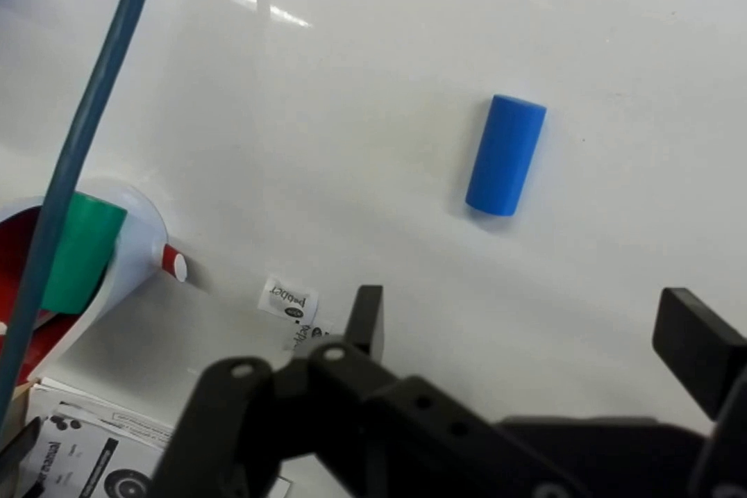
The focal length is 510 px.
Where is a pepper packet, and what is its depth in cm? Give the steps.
Pixel: (287, 302)
Edge pixels: (262, 290), (316, 310)
Size in the image = √((316 − 262)² + (310 − 290)²) = 58 px
Actual size ≈ 3.8 cm
Depth = focal length × actual size ÷ size in the image = 510 × 3.8 ÷ 58 = 33.4 cm
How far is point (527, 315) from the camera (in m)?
0.330
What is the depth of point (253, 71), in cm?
29.3
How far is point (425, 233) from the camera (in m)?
0.317
